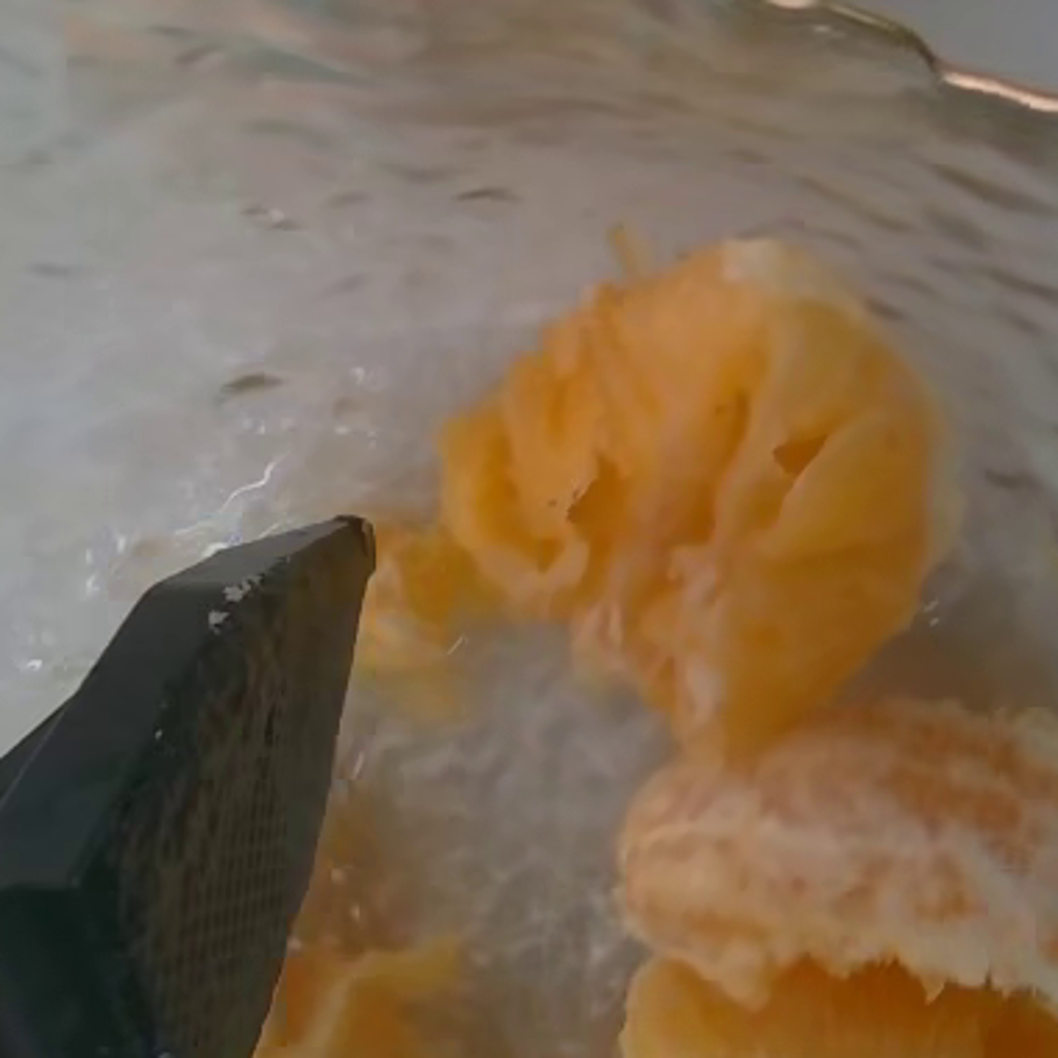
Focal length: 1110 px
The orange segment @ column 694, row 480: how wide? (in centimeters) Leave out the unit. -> 4.8
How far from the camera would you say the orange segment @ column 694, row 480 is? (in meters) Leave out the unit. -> 0.108
